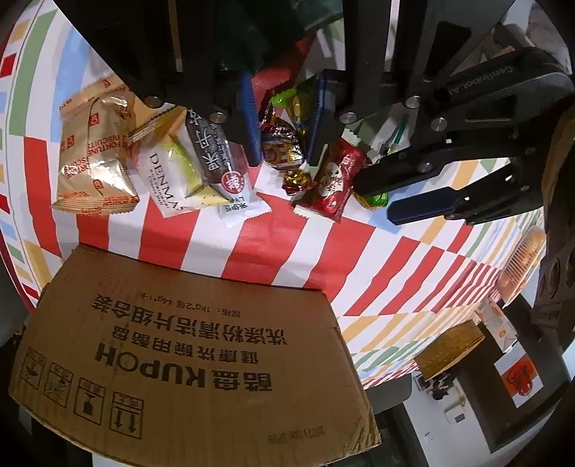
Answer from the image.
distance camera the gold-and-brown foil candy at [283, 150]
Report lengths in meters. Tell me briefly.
Depth: 0.111 m.

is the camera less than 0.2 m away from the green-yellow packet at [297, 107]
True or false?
True

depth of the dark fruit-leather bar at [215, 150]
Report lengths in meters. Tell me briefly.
That's 0.107 m.

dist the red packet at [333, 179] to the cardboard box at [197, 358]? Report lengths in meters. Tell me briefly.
It comes to 0.133 m.

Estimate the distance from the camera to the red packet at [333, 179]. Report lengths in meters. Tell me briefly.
0.128 m from the camera.

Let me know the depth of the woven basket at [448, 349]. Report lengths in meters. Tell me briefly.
It's 0.396 m away.

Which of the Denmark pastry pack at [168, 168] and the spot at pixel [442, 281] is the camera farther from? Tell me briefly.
The spot at pixel [442, 281] is further away.

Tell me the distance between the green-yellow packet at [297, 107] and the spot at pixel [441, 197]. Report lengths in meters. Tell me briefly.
roughly 0.108 m

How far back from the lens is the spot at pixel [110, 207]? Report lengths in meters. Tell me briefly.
0.095 m.

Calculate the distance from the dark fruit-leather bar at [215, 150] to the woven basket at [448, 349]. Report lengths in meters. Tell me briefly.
It's about 0.683 m.

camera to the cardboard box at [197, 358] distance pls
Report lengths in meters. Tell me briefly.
Its depth is about 0.101 m.

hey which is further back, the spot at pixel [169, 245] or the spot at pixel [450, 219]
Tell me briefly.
It would be the spot at pixel [169, 245].

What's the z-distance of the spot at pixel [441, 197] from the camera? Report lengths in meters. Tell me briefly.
Depth: 0.120 m.

